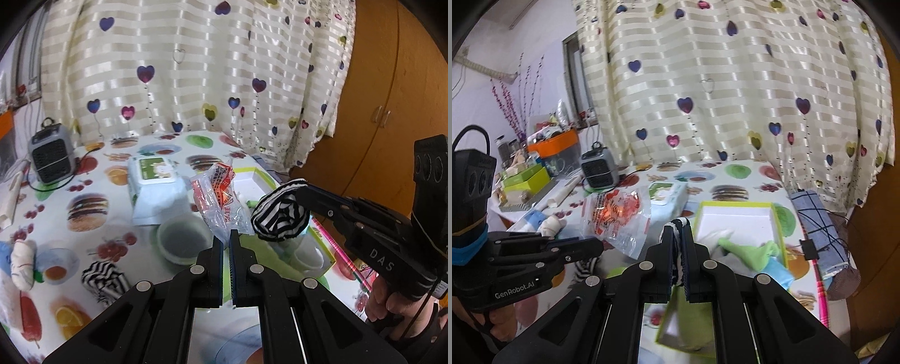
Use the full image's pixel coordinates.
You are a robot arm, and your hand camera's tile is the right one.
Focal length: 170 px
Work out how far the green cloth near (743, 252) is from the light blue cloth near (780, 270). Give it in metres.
Looks like 0.057 metres.
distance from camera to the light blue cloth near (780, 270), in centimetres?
Close to 17.0 centimetres.
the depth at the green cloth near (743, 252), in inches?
The camera is 7.8 inches from the green cloth near (743, 252).
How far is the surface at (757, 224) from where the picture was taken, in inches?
12.3 inches or so.
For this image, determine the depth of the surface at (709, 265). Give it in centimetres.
Approximately 7.9 centimetres.
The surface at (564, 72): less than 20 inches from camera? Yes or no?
no
